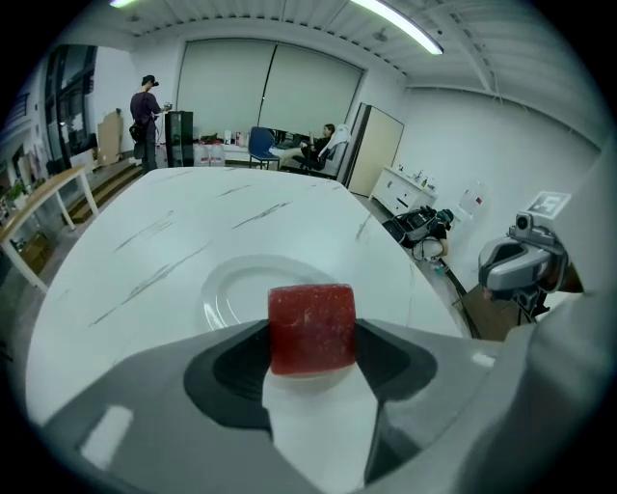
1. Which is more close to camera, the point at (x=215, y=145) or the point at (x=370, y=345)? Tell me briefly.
The point at (x=370, y=345) is closer.
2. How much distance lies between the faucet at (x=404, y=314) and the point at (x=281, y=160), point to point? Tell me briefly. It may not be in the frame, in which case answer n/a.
n/a
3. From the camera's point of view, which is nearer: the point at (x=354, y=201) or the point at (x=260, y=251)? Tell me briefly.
It looks like the point at (x=260, y=251) is nearer.
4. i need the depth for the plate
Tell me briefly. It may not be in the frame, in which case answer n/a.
It's roughly 15 centimeters from the lens.
